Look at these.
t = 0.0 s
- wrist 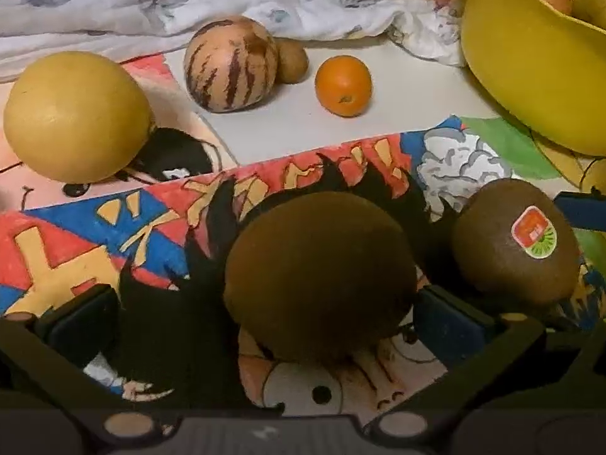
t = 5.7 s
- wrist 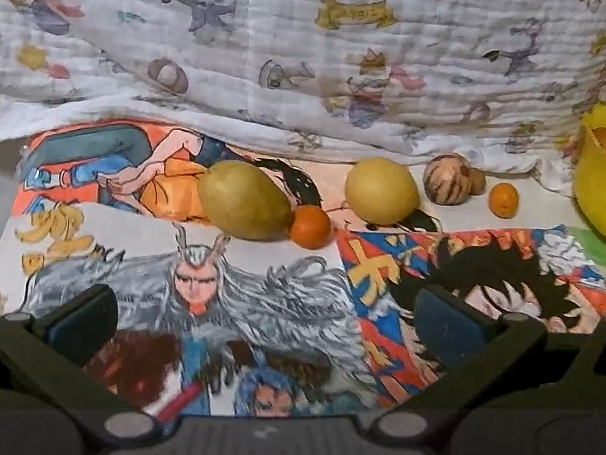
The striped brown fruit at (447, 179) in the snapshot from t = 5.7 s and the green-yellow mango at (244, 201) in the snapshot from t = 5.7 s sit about 205 millimeters from each other.
